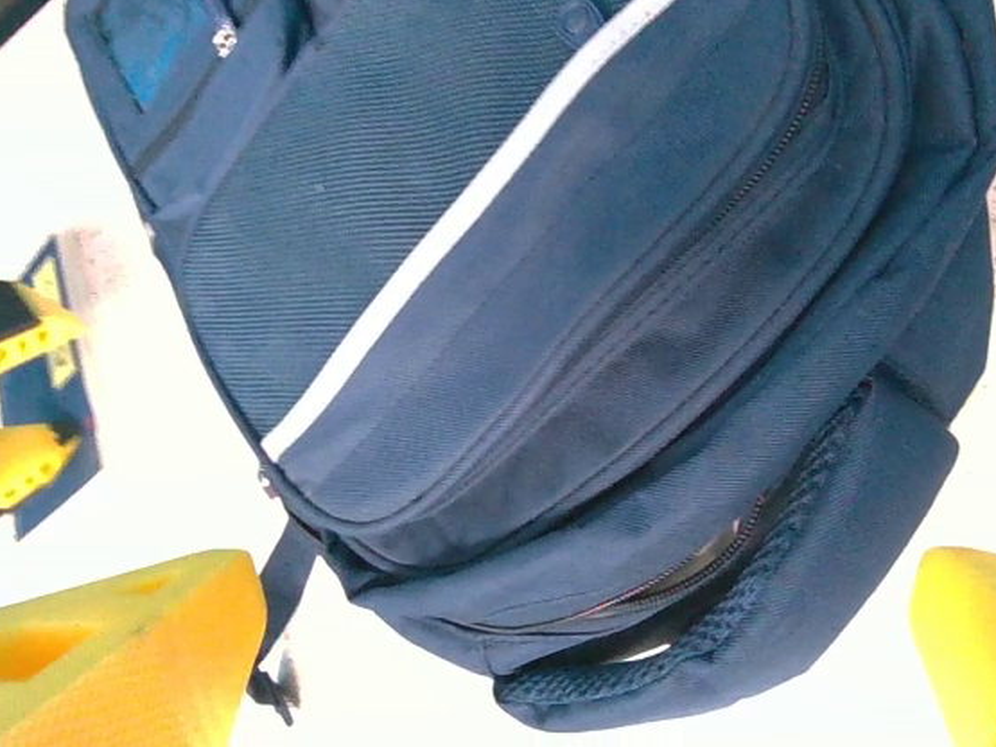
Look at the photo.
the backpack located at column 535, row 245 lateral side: left
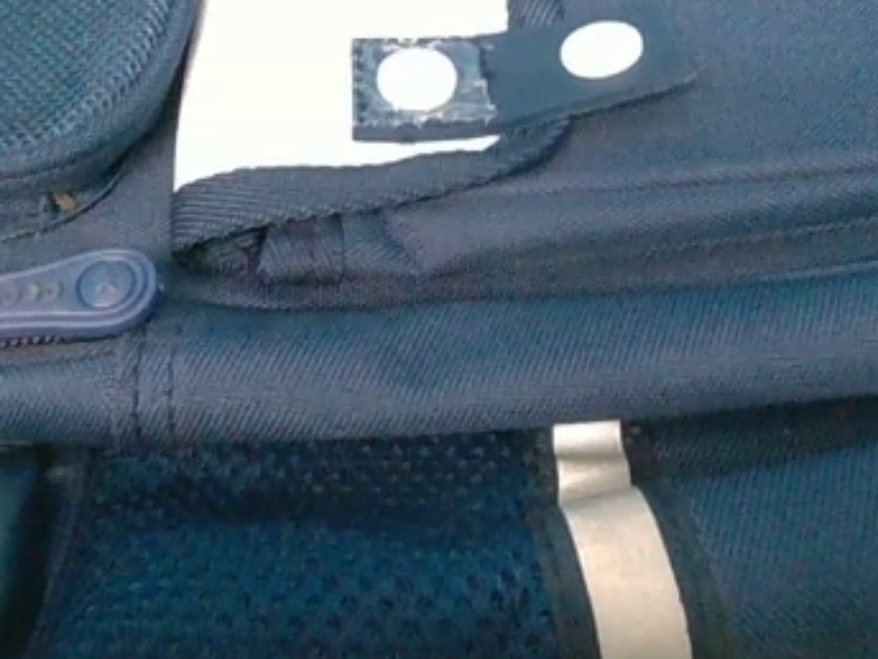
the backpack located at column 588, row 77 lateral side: right
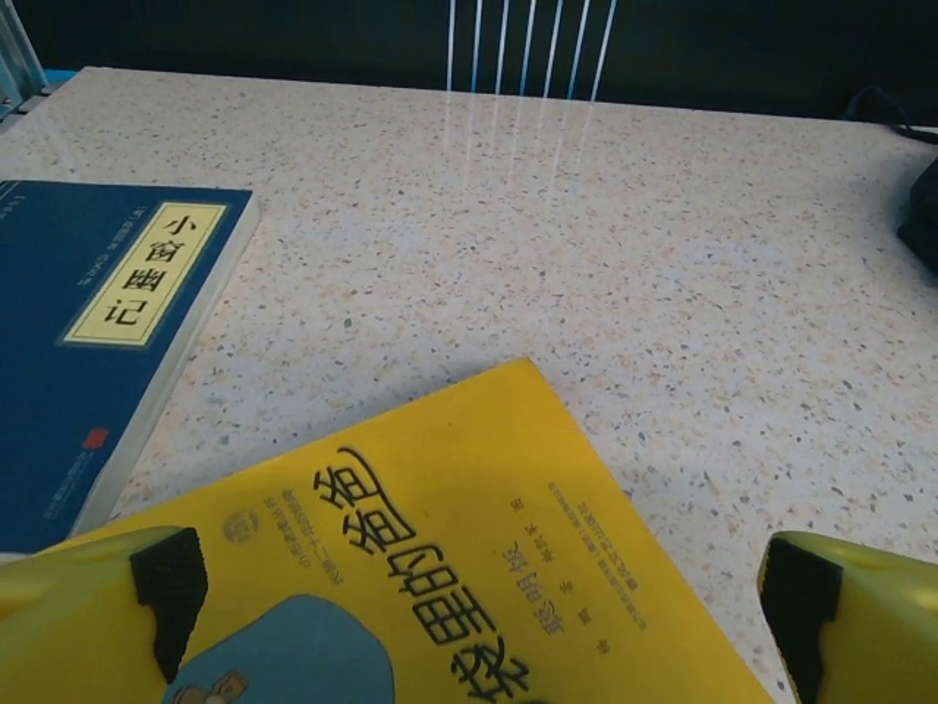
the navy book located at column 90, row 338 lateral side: left
